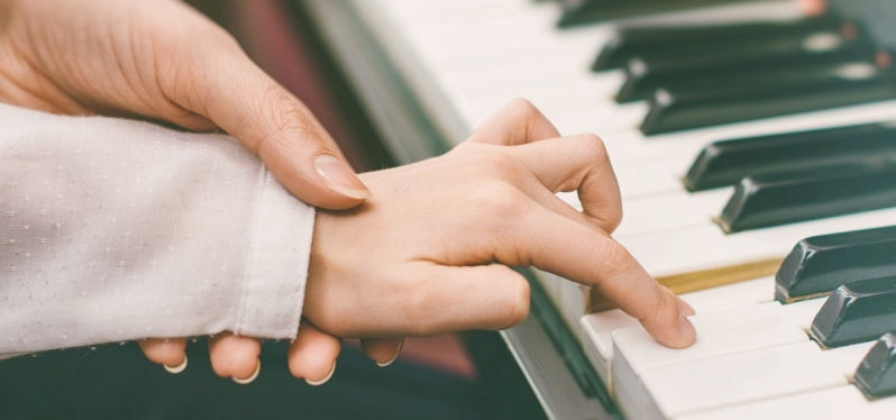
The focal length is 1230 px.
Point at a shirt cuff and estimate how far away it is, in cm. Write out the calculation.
Location: (276, 265)
Endpoints: (266, 337), (285, 189)
Span in pixels = √((285 - 266)² + (337 - 189)²) = 149 px
Real span ≈ 3.8 cm
Distance = focal length × real span / span in pixels = 1230 × 3.8 / 149 = 31.4 cm
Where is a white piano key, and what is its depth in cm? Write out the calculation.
Location: (712, 337)
Endpoints: (613, 355), (815, 303)
Span in pixels = √((815 - 613)² + (355 - 303)²) = 209 px
Real span ≈ 5.1 cm
Distance = focal length × real span / span in pixels = 1230 × 5.1 / 209 = 30.0 cm
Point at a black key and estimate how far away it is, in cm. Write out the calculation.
Location: (742, 63)
Endpoints: (623, 83), (872, 43)
Span in pixels = √((872 - 623)² + (83 - 43)²) = 252 px
Real span ≈ 8.8 cm
Distance = focal length × real span / span in pixels = 1230 × 8.8 / 252 = 43.0 cm
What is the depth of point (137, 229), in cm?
31.9
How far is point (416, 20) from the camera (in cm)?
48.4
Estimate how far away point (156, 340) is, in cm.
32.0
